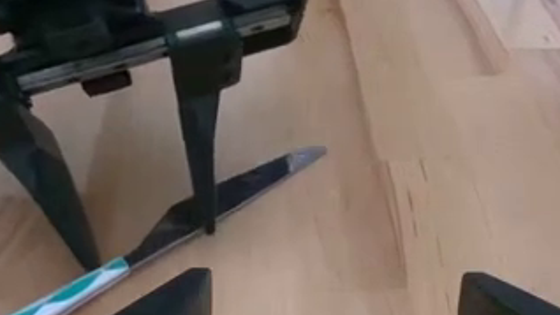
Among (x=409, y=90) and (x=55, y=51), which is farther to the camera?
(x=409, y=90)

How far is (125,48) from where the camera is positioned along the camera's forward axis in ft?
0.78

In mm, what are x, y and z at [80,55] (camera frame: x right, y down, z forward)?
(-80, -41, 233)

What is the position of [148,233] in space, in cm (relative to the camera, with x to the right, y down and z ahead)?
(-5.7, 3.3, 24.8)

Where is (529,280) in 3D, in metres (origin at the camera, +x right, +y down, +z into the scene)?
(0.103, 0.051, 0.229)

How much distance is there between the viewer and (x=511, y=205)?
0.26 metres

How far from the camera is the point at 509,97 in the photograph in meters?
0.32

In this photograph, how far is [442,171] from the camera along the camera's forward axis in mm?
275

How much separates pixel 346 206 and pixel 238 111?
0.278 feet

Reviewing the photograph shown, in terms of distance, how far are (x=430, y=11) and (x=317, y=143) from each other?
0.493ft

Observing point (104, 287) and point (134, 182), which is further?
point (134, 182)

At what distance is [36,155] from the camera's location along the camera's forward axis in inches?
8.94

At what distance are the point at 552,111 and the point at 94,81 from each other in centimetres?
23.3

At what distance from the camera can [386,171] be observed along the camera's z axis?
0.901ft

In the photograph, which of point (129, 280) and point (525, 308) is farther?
point (129, 280)

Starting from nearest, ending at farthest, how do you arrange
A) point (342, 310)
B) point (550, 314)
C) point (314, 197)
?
1. point (550, 314)
2. point (342, 310)
3. point (314, 197)

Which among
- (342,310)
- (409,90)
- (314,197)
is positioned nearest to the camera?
(342,310)

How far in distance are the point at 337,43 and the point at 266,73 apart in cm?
5.2

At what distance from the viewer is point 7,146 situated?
22.7 centimetres

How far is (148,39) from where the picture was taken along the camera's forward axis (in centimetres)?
23.7

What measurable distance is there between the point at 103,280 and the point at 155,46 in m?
0.10

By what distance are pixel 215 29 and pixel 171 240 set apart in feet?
0.29

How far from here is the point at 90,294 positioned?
22.4 centimetres
